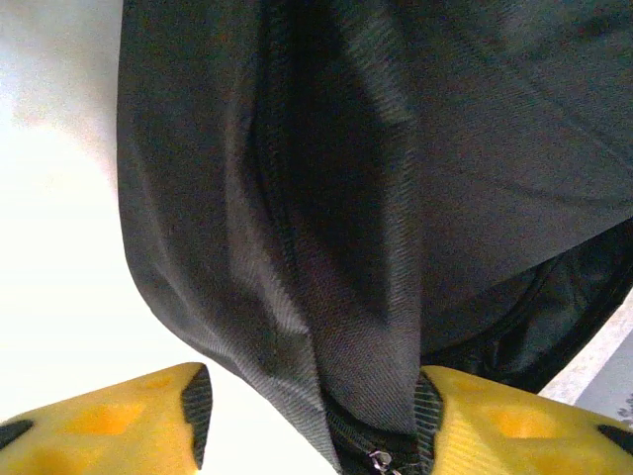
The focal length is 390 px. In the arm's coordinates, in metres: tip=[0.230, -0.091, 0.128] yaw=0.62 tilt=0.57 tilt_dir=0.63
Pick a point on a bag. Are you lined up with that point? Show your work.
Bag: pixel (475, 148)
Going straight down, the gripper lands at: (179, 220)
Offset right in the image ≈ 0.107 m
Offset up in the image ≈ 0.036 m
Image right, in the arm's axes = (cos(yaw), sin(yaw)) = (cos(0.62), sin(0.62)) = (0.814, 0.581)
Image up, in the arm's axes = (-sin(yaw), cos(yaw)) = (-0.581, 0.814)
Move = offset right * image right + offset up * image up = 0.107 * (0.814, 0.581) + 0.036 * (-0.581, 0.814) = (0.066, 0.091) m
Target = tip + move = (0.230, -0.091) + (0.066, 0.091) = (0.296, 0.000) m
Length of the move = sqrt(0.066^2 + 0.091^2) = 0.112 m
Lined up (within 0.02 m)? 0.112 >= 0.02, so no
